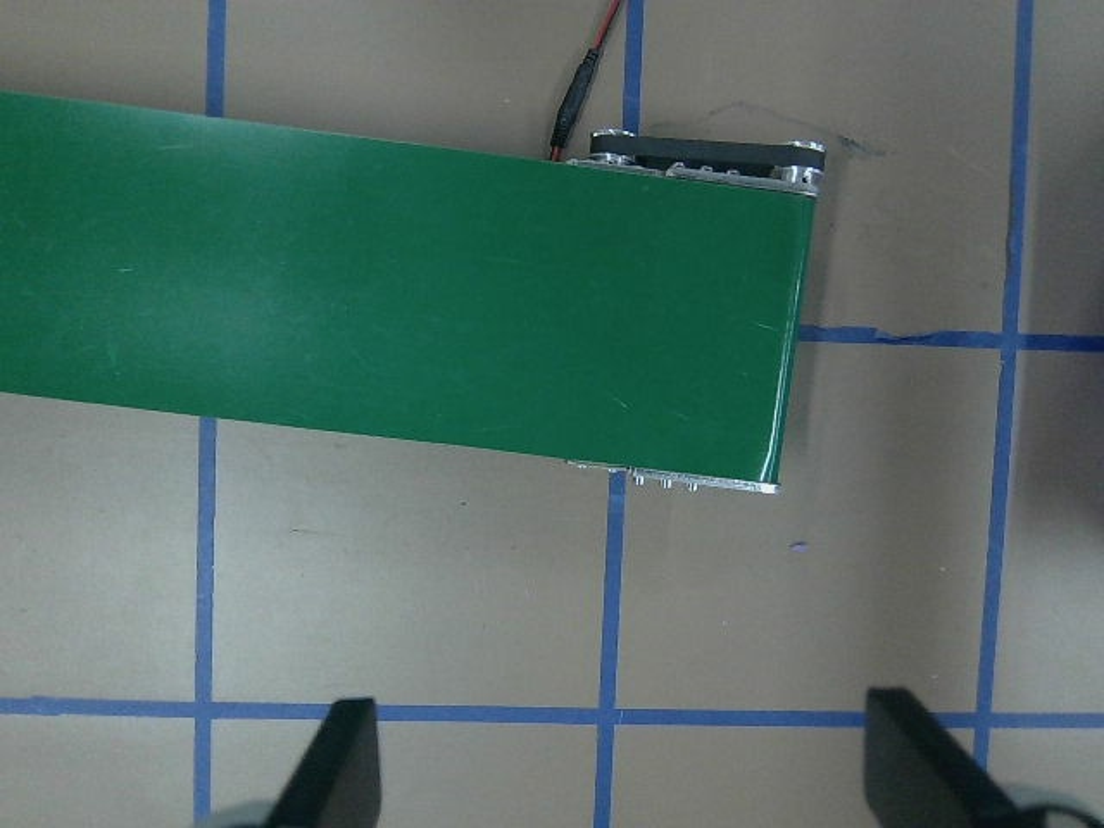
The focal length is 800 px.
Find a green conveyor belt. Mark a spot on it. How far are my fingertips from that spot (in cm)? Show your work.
Where the fingertips would meet: pixel (616, 708), depth ≈ 16.0 cm
Green conveyor belt: pixel (399, 294), depth ≈ 40.7 cm
Ahead = object depth − fingertip depth = 40.7 − 16.0 = 24.7 cm
Right of the fingertips ≈ -9.4 cm
Down from the fingertips ≈ -11.9 cm
Distance = √(ahead² + right² + down²) = √(24.7² + (-9.4)² + (-11.9)²) = 29.0 cm
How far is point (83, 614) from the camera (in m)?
0.477
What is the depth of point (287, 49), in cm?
46.4
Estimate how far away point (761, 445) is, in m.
0.416
